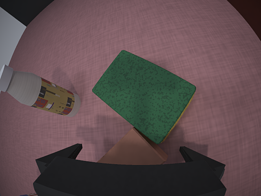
The range from the camera to the bottle at pixel (38, 92) is 0.129 meters.
The range from the camera to the surface at (197, 30) is 0.166 meters.
The range from the camera to the surface at (7, 94) is 0.413 meters.
The range from the camera to the sponge at pixel (144, 95) is 0.128 meters.
